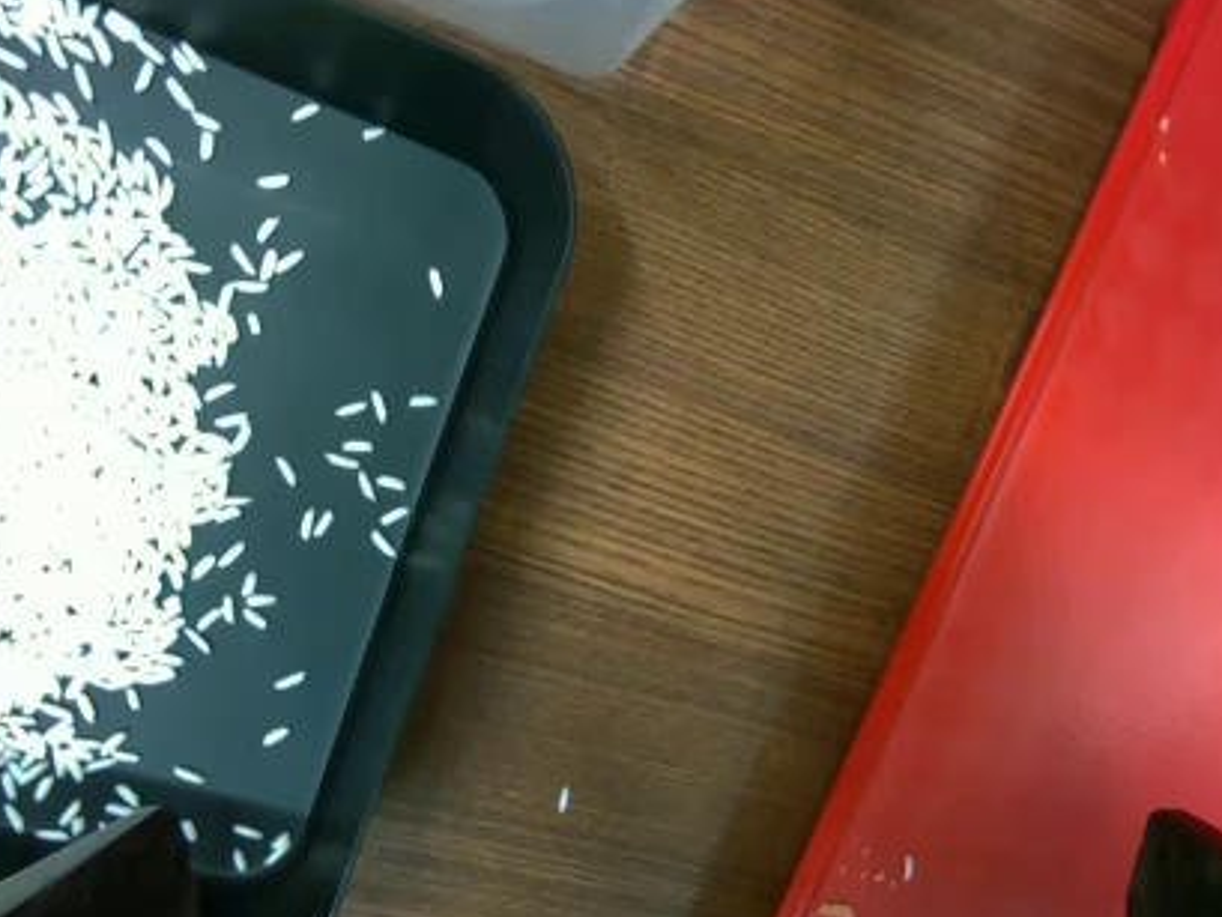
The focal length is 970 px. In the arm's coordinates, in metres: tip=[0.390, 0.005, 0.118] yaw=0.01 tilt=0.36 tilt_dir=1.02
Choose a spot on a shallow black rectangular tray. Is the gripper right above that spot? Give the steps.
Shallow black rectangular tray: pixel (476, 368)
Spot straight below the gripper: (559, 581)
Gap right in the image ≈ -0.018 m
Gap up in the image ≈ 0.047 m
Image right, in the arm's axes = (cos(yaw), sin(yaw)) = (cos(0.01), sin(0.01)) = (1.000, 0.010)
Image up, in the arm's axes = (-sin(yaw), cos(yaw)) = (-0.010, 1.000)
Move = gap right · image right + gap up · image up = -0.018 · (1.000, 0.010) + 0.047 · (-0.010, 1.000) = (-0.018, 0.047) m
New position = tip + move = (0.390, 0.005) + (-0.018, 0.047) = (0.372, 0.052) m
Length of the move = √((-0.018)² + 0.047²) = 0.050 m
Lined up (within 0.02 m)? 0.050 ≥ 0.02, so no
